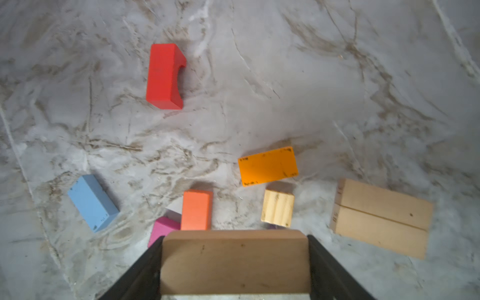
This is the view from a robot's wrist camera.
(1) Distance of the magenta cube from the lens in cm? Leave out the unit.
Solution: 18.5
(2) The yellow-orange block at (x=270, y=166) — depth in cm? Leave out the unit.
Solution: 17.4
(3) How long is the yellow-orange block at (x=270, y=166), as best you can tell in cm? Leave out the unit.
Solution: 5.7
